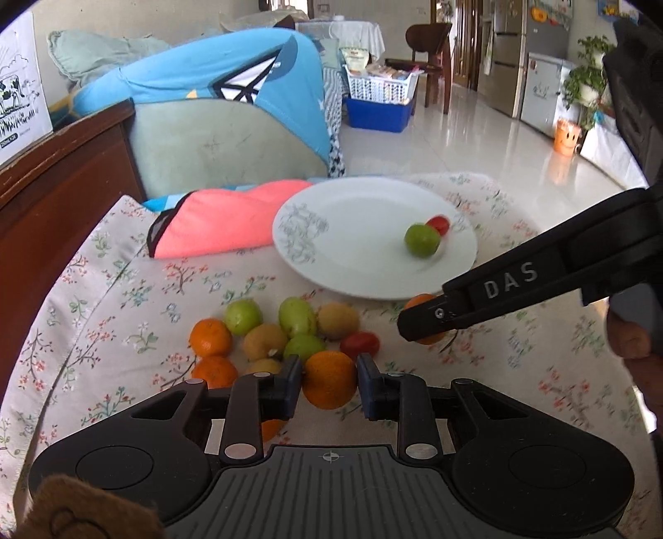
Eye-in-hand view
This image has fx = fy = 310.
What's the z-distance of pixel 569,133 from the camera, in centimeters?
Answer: Approx. 151.3 cm
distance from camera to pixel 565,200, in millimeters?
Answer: Approx. 1131 mm
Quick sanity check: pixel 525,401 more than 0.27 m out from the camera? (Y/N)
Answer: N
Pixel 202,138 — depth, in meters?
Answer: Approx. 0.402 m
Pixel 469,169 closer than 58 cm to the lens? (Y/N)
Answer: N
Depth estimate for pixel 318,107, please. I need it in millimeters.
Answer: Approx. 393 mm
